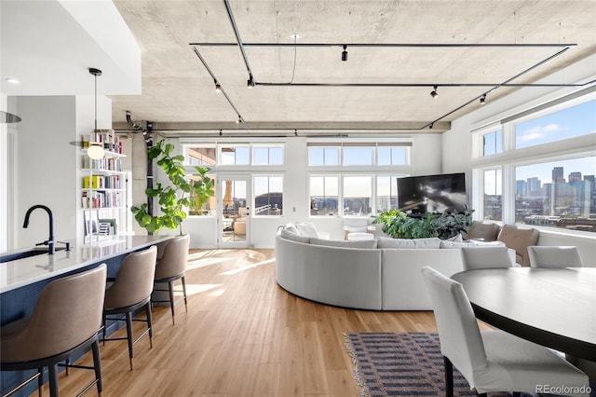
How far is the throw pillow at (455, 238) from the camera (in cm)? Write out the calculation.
Endpoints: (447, 241), (462, 234)
Real size ≈ 22.8 cm
Size in pixels = √((462 - 447)² + (241 - 234)²) = 17 px
Focal length ≈ 290 px
Distance = focal length × real size / size in pixels = 290 × 22.8 / 17 = 388.9 cm
